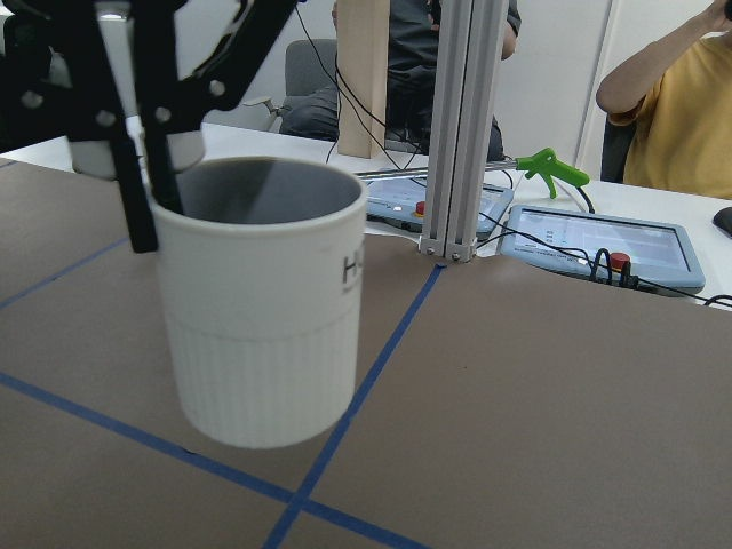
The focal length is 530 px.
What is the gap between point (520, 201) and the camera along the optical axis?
1.093m

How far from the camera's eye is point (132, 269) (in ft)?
2.062

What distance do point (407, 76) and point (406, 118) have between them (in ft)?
0.402

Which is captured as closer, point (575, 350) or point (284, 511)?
point (284, 511)

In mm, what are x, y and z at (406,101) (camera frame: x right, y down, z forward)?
(118, -518, 1597)

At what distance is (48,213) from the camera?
760 mm

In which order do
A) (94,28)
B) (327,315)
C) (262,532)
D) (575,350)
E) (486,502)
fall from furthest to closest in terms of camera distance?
(575,350) > (486,502) > (262,532) > (327,315) > (94,28)

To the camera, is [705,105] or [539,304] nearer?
[539,304]

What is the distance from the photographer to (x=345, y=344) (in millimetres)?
239

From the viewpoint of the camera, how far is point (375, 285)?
0.611 metres

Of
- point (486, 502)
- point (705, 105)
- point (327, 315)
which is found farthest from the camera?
point (705, 105)

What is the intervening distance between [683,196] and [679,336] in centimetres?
75.5

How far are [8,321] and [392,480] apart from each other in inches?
16.62

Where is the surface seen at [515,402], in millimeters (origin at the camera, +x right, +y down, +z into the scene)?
(126, 110, 451)

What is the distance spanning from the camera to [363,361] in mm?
494

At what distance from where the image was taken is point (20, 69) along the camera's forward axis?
0.170 metres

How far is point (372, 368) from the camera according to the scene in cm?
48.4

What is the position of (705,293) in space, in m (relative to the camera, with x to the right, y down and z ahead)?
(0.517, 0.032, 0.808)

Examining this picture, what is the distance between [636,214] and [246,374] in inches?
40.78

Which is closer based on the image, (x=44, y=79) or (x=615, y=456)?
(x=44, y=79)

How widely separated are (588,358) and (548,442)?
12.4 centimetres

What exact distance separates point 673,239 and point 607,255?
10.93 inches

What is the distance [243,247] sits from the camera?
0.197m
